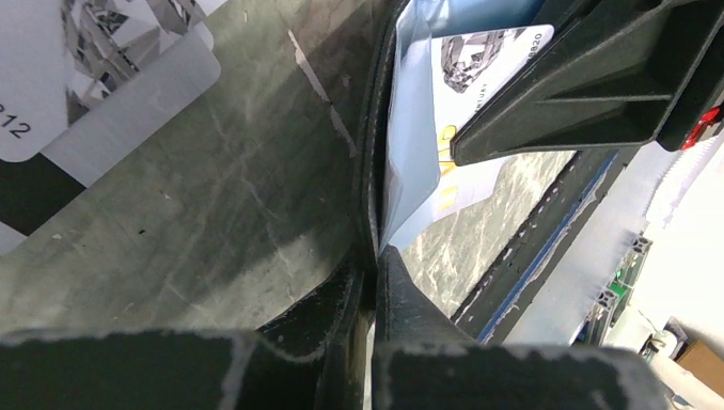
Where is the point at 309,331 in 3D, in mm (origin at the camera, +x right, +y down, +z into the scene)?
(-9, 21, 79)

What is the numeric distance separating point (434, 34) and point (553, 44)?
42mm

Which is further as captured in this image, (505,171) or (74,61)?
(505,171)

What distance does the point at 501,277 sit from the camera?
0.321 metres

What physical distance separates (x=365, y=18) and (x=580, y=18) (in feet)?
0.237

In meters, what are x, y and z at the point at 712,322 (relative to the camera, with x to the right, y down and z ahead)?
(1.490, 0.503, 1.840)

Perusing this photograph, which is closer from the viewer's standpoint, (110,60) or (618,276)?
(110,60)

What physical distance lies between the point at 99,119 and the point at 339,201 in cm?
8.5

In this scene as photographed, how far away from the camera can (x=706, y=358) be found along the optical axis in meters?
2.002

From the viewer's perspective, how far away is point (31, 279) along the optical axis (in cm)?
10.1

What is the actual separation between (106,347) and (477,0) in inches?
5.79

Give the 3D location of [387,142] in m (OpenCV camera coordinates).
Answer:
(0.008, -0.019, 0.139)

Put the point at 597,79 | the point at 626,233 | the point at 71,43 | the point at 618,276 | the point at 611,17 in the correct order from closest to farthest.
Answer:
1. the point at 71,43
2. the point at 611,17
3. the point at 597,79
4. the point at 626,233
5. the point at 618,276

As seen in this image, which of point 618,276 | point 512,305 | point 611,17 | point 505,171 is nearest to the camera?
point 611,17

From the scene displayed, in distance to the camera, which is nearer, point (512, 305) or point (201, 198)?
point (201, 198)

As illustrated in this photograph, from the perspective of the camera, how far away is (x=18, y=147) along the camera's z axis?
80 mm

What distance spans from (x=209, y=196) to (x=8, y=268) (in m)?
0.043

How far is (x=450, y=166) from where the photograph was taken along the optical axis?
175 mm

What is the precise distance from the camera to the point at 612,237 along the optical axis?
576 mm

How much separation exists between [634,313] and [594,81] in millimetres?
999

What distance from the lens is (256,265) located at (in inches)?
5.75

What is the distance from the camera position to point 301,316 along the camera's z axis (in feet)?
0.285

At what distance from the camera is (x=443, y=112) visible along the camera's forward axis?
0.509 feet
